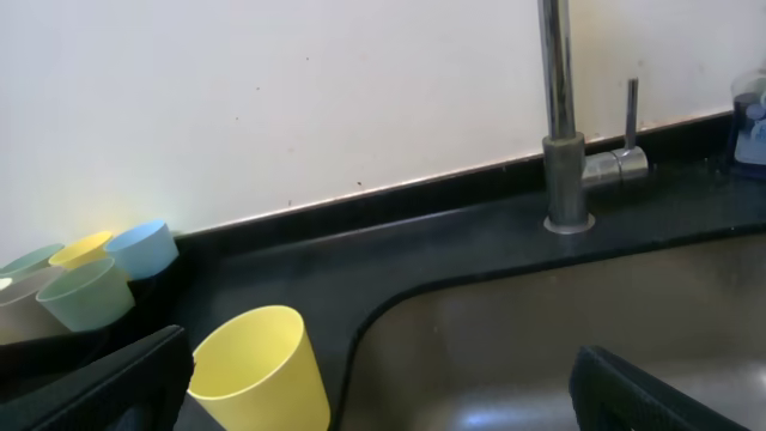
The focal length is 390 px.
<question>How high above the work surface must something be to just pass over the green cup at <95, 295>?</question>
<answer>roughly 8.2 cm</answer>
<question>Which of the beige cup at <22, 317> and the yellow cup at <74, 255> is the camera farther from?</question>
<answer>the yellow cup</answer>
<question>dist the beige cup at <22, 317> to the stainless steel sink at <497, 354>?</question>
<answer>roughly 52.2 cm</answer>
